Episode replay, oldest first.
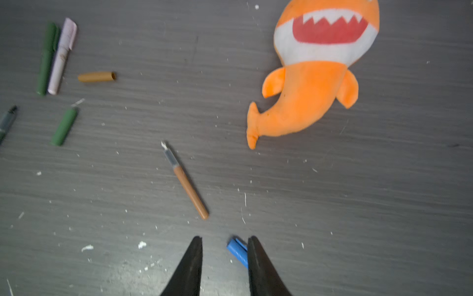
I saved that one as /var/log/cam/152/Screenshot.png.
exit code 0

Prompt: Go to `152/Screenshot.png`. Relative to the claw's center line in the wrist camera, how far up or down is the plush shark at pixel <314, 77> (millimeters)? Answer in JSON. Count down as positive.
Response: {"down_mm": -71}

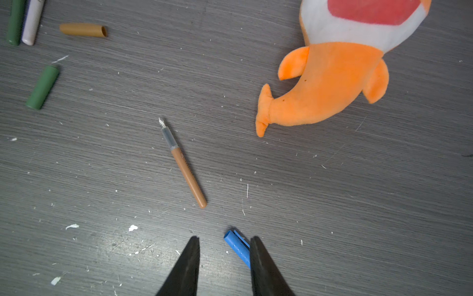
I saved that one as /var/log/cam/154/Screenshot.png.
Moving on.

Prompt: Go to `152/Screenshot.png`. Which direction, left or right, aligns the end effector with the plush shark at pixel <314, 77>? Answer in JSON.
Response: {"result": "right"}

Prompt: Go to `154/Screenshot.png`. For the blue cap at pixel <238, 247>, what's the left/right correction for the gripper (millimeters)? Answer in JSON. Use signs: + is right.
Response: {"right_mm": 17}

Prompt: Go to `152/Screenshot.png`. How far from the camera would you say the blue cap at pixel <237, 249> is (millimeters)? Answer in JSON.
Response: {"result_mm": 214}

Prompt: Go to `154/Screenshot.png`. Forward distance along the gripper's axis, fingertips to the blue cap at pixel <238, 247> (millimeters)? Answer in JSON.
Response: {"result_mm": 69}

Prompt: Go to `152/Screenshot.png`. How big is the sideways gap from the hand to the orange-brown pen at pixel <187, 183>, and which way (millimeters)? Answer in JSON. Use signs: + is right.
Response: {"right_mm": -53}

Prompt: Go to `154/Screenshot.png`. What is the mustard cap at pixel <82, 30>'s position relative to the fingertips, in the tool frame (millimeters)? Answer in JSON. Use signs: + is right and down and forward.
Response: {"right_mm": -193, "down_mm": -122, "forward_mm": 214}

